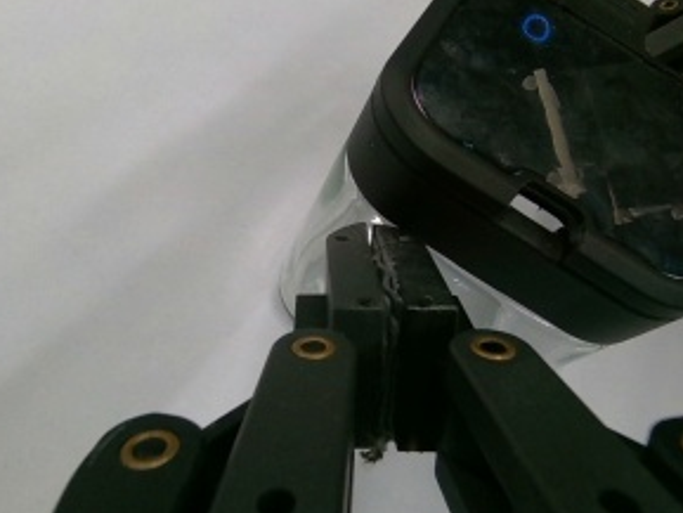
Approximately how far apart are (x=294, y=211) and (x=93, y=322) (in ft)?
0.242

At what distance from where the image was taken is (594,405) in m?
0.179

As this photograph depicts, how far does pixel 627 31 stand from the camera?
12.8 cm

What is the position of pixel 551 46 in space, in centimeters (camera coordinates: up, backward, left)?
(4.6, -11.5, -4.6)

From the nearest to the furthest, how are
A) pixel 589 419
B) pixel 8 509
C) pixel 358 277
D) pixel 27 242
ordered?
pixel 589 419, pixel 358 277, pixel 8 509, pixel 27 242

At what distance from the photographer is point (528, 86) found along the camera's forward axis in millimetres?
106

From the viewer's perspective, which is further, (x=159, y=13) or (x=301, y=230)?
(x=159, y=13)

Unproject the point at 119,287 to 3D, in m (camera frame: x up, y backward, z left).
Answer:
(-0.009, -0.144, 0.064)

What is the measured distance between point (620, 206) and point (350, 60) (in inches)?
6.29

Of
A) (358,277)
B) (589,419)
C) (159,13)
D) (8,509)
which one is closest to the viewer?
(589,419)

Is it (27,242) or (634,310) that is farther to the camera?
(27,242)

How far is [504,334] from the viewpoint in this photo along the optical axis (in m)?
0.078

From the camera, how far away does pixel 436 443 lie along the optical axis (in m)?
0.085

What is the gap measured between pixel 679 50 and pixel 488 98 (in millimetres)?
117

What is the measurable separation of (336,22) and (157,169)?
121 millimetres

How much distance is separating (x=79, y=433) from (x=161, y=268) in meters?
0.050

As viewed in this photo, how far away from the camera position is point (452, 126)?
0.310 ft

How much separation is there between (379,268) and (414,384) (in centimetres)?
2.2

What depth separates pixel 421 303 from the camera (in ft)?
0.264

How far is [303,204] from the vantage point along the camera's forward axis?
180 mm

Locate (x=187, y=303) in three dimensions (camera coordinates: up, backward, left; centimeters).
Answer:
(-1.4, -14.8, 4.5)

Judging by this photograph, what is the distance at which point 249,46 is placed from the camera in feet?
0.691
